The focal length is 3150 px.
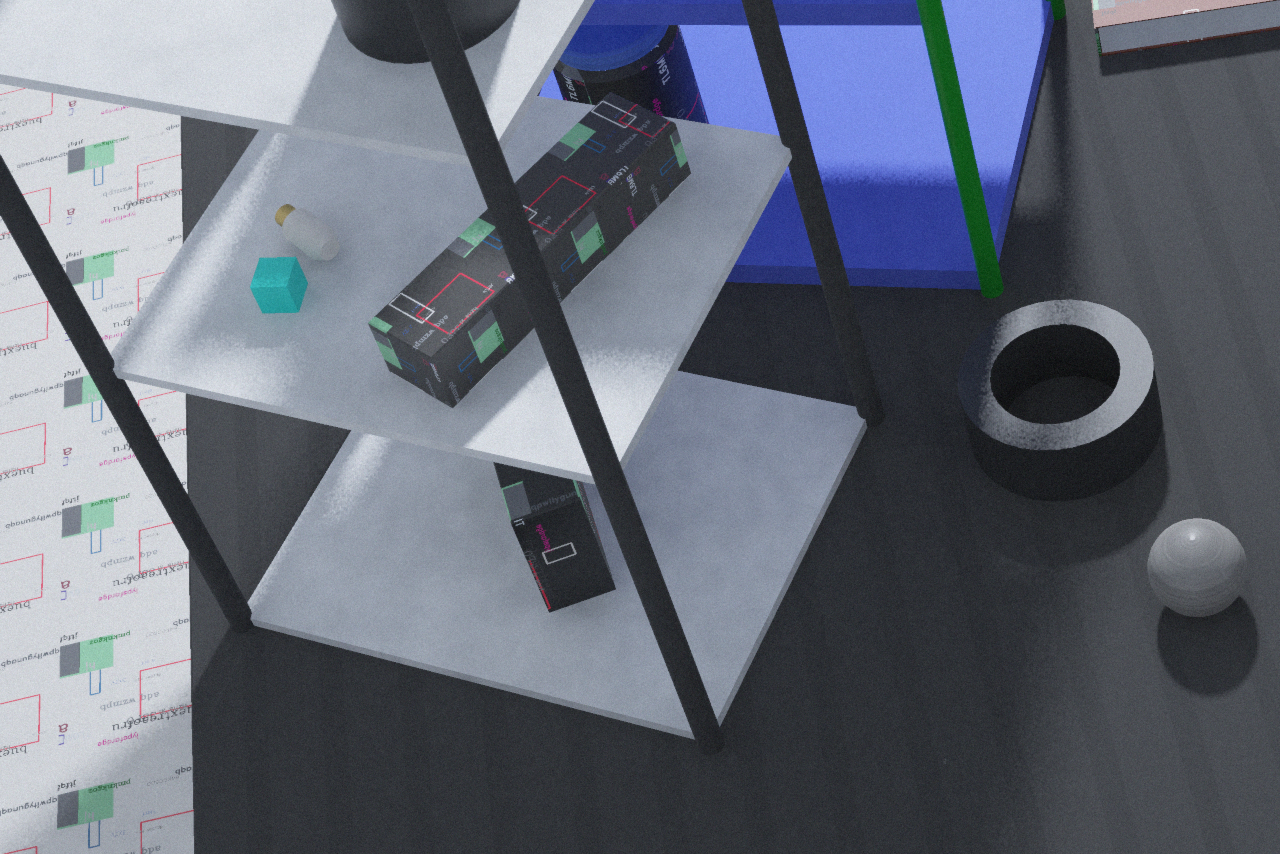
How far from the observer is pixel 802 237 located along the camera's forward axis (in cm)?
199.1

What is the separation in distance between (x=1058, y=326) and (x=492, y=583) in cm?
36.9

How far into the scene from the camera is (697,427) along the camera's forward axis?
6.311 ft

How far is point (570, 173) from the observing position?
1.69m

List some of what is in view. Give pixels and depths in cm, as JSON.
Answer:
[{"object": "box", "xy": [570, 231], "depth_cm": 166.7}]

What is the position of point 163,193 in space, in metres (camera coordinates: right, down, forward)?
(-0.499, -0.244, 3.294)

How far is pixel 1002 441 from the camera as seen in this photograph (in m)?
1.81

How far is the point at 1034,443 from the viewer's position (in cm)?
180.3

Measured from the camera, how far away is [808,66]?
2.09 m

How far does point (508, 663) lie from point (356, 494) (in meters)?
0.18

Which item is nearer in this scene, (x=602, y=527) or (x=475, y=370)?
(x=475, y=370)

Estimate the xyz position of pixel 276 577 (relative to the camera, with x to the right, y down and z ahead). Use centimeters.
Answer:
(-22.2, 9.2, 192.5)

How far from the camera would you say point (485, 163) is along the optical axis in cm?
141.5

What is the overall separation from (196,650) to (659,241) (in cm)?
42.4

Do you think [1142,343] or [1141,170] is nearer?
[1142,343]

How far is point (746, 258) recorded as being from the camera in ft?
6.53

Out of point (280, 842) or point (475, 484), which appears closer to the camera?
point (280, 842)

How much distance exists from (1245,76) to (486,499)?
1.833 ft
